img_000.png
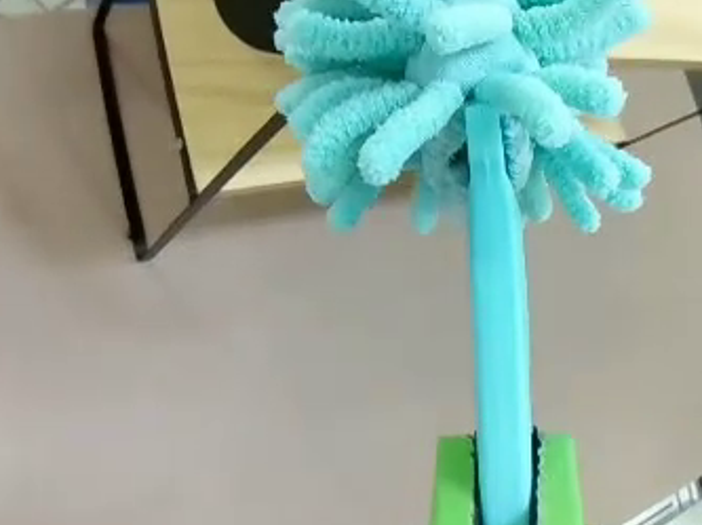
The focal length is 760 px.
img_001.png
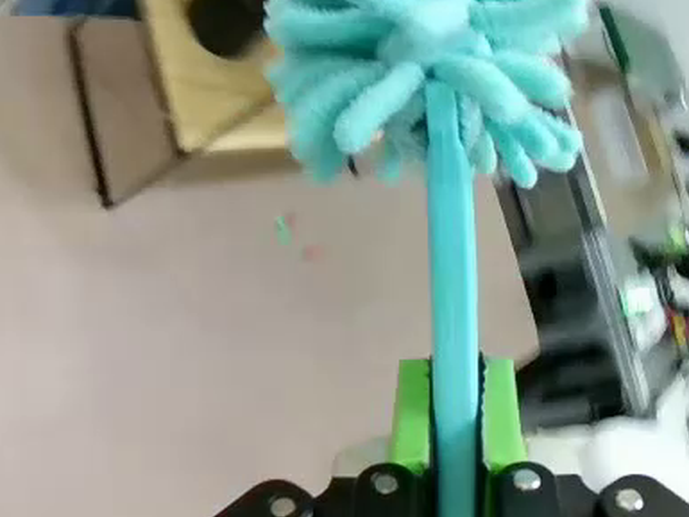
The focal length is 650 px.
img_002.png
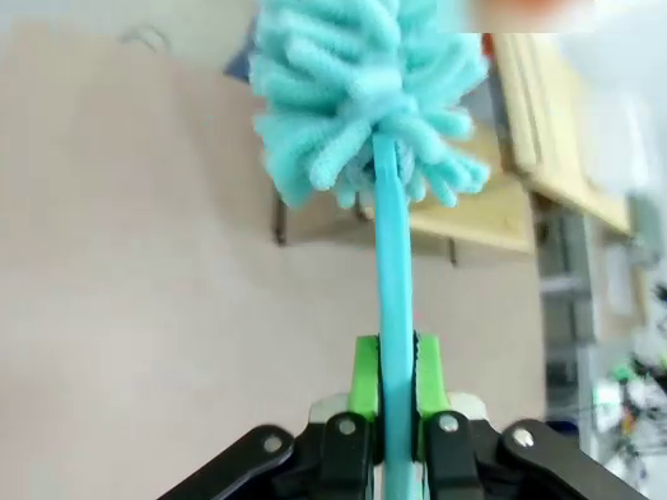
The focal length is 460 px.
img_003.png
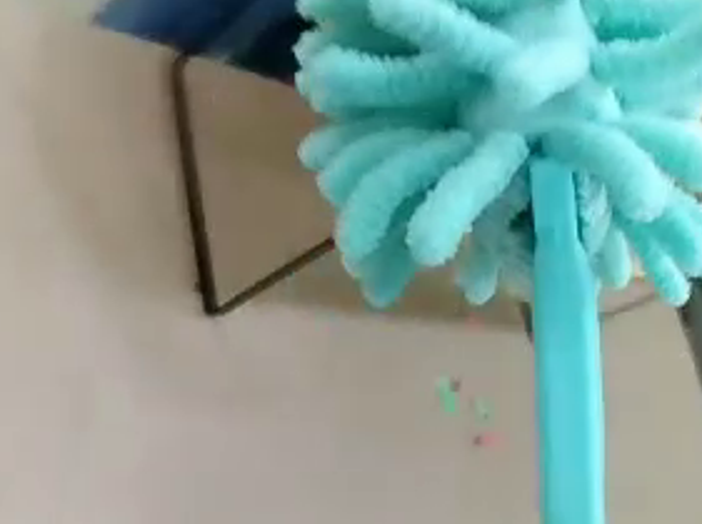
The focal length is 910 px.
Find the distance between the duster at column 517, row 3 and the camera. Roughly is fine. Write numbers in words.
Thirteen centimetres.
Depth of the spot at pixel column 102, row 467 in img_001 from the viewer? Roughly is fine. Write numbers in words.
Fifty-seven centimetres.
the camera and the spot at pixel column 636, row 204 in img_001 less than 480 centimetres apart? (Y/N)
Y.
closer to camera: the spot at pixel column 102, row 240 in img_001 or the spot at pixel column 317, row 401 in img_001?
The spot at pixel column 102, row 240 in img_001.
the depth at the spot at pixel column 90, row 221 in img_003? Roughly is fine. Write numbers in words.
Fifty-seven centimetres.
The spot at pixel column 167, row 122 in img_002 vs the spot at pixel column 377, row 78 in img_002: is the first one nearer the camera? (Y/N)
N.
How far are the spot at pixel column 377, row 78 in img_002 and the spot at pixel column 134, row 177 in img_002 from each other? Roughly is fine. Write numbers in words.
Forty-three centimetres.
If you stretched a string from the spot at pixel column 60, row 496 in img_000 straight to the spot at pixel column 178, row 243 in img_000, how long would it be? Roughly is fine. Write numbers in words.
Twenty-two centimetres.
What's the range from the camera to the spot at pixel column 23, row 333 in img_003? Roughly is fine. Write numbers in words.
Fifty centimetres.
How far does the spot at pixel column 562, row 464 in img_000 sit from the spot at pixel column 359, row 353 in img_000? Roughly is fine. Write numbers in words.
Fifty-four centimetres.
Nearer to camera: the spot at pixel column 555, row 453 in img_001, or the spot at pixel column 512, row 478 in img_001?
The spot at pixel column 512, row 478 in img_001.
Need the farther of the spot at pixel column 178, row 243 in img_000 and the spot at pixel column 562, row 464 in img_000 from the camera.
The spot at pixel column 178, row 243 in img_000.
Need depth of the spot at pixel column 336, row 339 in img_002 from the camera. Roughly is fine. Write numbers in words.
Sixty-four centimetres.
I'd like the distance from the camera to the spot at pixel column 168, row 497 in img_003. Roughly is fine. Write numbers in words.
Fifty-three centimetres.
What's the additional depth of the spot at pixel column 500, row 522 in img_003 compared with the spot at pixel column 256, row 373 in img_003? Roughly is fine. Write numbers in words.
Twelve centimetres.
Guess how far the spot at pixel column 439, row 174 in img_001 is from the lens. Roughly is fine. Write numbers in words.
Thirteen centimetres.
